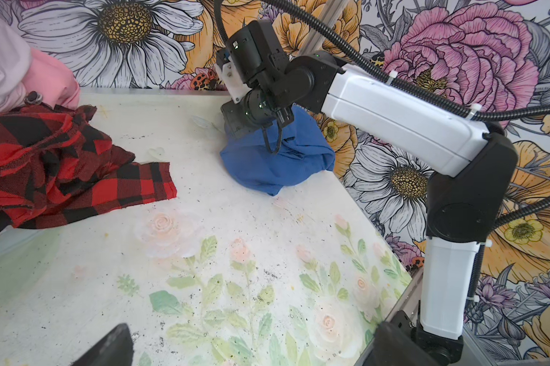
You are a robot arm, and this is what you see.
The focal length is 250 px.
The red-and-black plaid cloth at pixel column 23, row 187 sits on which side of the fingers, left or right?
Should be left.
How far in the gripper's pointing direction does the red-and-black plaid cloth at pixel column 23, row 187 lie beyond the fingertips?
The red-and-black plaid cloth at pixel column 23, row 187 is 17.1 centimetres ahead.
